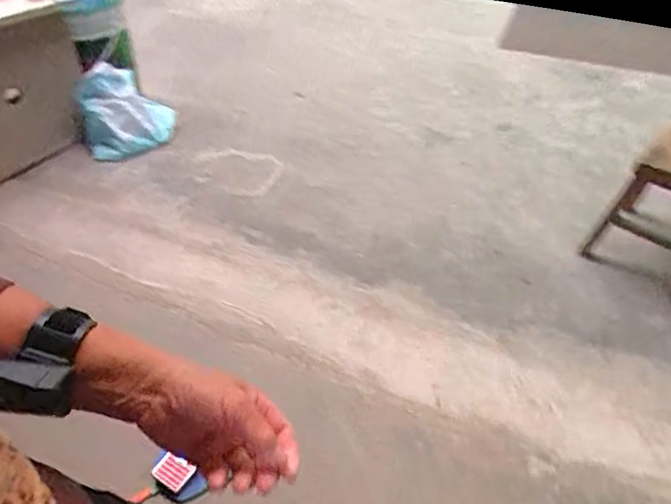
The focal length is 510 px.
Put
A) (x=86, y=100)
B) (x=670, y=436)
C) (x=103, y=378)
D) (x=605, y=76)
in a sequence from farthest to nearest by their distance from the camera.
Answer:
(x=605, y=76) > (x=86, y=100) > (x=670, y=436) > (x=103, y=378)

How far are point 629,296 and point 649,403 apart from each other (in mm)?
338

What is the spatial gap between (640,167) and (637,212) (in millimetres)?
218

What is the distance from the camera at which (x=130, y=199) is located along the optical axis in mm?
1519

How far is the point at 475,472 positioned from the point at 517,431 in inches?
5.01

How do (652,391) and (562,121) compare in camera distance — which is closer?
(652,391)

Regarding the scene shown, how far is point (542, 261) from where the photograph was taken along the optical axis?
1.301 m

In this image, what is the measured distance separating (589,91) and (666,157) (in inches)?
38.31

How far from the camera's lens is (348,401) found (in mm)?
940

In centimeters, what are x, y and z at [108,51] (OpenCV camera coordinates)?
(-74.3, -65.5, 166.5)

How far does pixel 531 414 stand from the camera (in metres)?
0.956

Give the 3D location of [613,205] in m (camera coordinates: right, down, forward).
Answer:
(0.669, -0.113, 1.224)

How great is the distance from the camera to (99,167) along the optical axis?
1743 mm

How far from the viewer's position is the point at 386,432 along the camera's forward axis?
0.895 meters

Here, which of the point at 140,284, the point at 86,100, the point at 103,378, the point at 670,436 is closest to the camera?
the point at 103,378

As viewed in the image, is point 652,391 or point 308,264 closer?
point 652,391

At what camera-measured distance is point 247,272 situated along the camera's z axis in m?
1.319

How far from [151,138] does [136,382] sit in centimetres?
152.2

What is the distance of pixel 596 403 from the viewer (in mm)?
957

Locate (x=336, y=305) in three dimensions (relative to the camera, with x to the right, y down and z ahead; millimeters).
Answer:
(2, 126, 1199)

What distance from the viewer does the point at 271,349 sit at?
105.1 centimetres

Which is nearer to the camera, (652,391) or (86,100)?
(652,391)

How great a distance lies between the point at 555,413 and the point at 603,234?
0.524m
